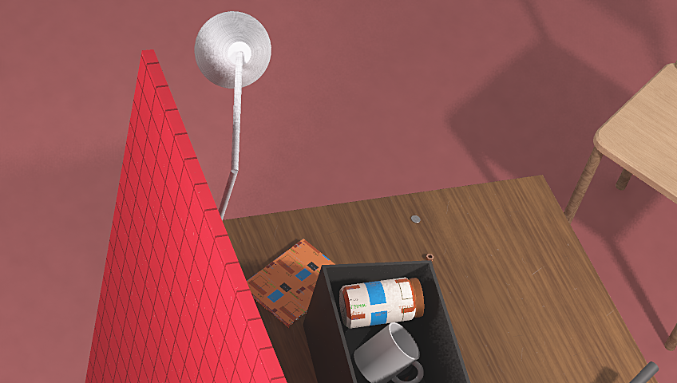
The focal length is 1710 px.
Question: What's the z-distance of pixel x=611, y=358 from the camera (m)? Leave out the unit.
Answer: 3.15

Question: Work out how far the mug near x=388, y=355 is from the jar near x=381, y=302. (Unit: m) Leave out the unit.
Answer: 0.09

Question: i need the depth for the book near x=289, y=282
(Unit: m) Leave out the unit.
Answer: 3.10

